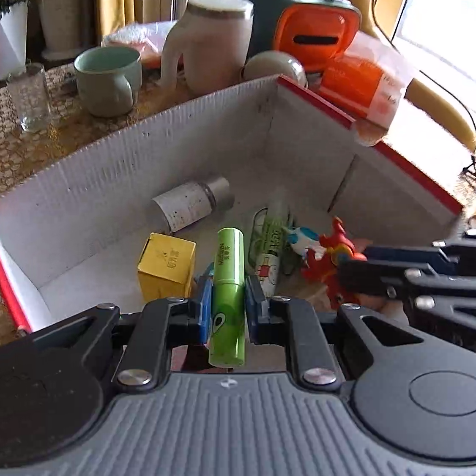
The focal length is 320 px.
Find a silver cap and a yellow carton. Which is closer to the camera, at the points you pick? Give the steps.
Silver cap: at (220, 193), depth ≈ 26.6 cm
Yellow carton: at (167, 265), depth ≈ 18.1 cm
Compare the depths: 18.1 < 26.6
Closer: yellow carton
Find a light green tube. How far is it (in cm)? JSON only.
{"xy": [228, 286], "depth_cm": 13.7}
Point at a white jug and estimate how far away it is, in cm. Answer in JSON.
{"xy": [209, 41], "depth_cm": 35.1}
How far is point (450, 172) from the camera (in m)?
0.398
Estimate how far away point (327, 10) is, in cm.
40.3
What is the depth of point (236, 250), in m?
0.154
